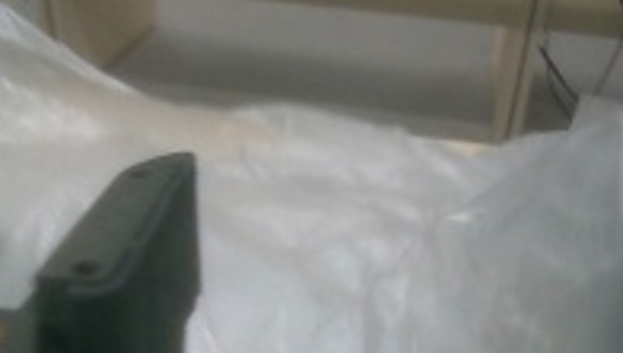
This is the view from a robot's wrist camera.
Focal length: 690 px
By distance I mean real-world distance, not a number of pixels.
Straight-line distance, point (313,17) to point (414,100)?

around 0.69 m

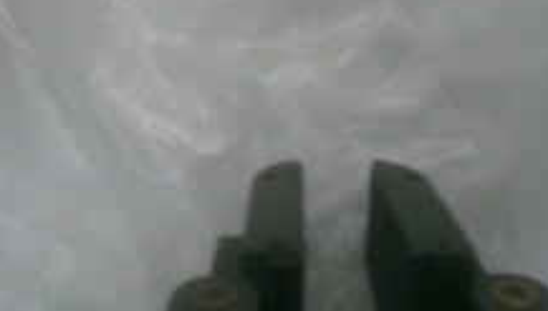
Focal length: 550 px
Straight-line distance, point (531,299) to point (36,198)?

around 0.10 m

